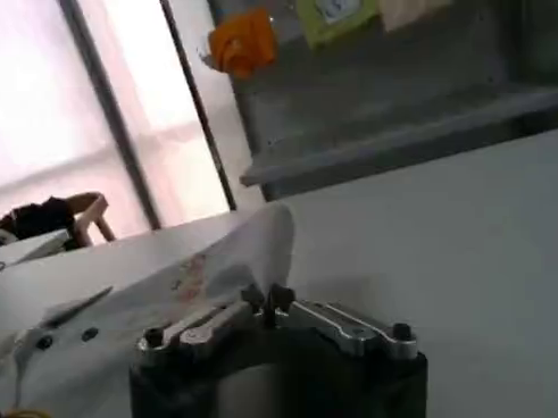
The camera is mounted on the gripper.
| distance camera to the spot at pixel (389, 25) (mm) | 947 |
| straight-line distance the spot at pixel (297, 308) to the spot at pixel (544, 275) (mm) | 176 |
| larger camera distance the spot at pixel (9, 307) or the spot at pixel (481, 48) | spot at pixel (481, 48) |
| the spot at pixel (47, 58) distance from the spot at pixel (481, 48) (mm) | 1834 |
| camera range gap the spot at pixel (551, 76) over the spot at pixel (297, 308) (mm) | 925 |
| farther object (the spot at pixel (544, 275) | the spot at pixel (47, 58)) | spot at pixel (47, 58) |
